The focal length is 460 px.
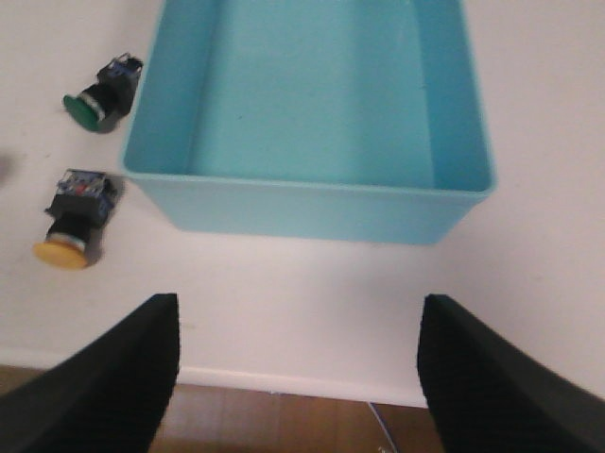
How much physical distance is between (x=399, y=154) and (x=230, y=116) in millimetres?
159

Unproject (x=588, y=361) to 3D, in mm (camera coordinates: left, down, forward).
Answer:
(-212, 107, 344)

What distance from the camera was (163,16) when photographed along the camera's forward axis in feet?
1.160

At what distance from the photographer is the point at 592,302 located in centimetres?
36.4

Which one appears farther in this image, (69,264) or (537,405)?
(69,264)

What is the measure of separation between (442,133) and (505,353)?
32.4 cm

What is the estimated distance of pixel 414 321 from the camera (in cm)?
35.5

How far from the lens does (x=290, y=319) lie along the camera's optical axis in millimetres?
354

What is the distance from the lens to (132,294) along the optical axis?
0.361 metres

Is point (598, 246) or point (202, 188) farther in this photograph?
point (598, 246)

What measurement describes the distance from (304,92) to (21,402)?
0.409m

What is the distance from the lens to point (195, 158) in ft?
1.351

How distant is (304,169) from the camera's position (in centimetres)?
40.7

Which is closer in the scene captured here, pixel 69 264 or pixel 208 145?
pixel 69 264

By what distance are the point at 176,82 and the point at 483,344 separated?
0.353 meters

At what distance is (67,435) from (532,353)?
1.169 ft

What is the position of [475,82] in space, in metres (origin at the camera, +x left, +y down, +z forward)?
(-0.123, -0.093, 0.327)

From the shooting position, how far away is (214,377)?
338 millimetres

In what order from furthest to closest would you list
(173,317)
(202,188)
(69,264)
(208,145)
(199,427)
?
(199,427)
(208,145)
(69,264)
(202,188)
(173,317)

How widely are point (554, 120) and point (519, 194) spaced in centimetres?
9.4

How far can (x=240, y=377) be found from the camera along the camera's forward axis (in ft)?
1.105

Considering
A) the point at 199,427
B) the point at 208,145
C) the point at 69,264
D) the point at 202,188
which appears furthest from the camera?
the point at 199,427

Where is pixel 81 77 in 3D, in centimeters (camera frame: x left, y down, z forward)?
(21.2, -13.4, 45.7)
